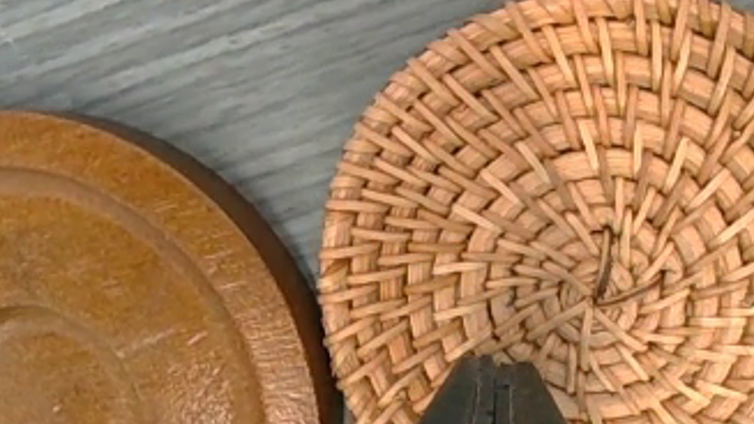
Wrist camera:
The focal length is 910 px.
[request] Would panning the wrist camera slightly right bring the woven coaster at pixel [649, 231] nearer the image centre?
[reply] yes
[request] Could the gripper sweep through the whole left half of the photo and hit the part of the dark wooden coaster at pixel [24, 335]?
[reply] yes
